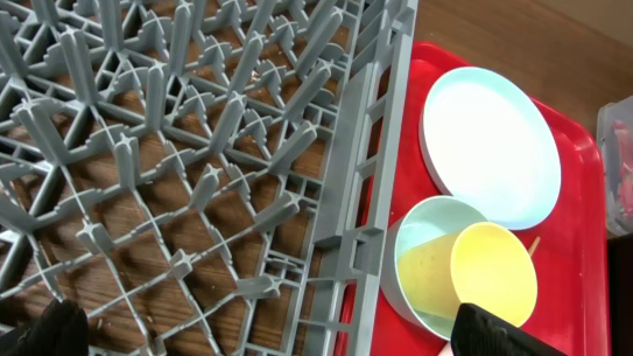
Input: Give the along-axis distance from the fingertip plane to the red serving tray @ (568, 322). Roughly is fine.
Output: About 9 in along the axis.
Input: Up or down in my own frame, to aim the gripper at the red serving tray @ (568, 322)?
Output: It's down.
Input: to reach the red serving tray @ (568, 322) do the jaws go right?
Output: yep
